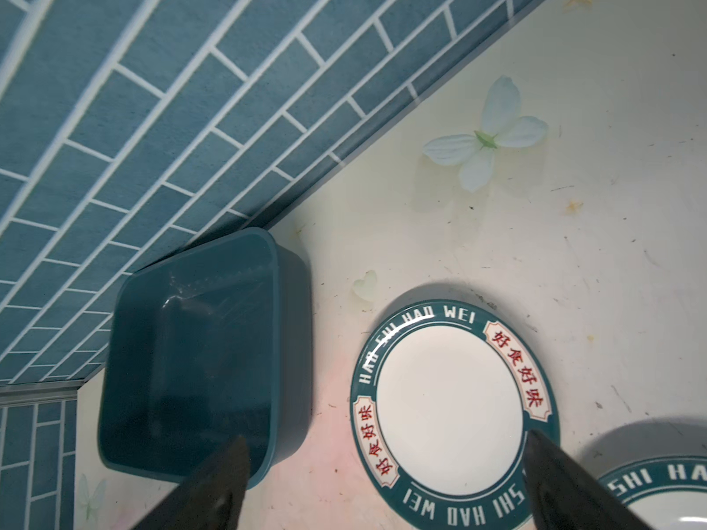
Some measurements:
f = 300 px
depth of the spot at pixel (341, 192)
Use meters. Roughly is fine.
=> 0.39
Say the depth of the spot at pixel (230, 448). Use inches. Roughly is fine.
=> 3
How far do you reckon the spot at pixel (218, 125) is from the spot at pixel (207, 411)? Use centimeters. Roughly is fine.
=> 35
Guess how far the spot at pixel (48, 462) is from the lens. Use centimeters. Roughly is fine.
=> 63
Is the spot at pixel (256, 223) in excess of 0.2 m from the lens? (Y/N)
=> Y.
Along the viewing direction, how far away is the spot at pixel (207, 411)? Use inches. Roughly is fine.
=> 17
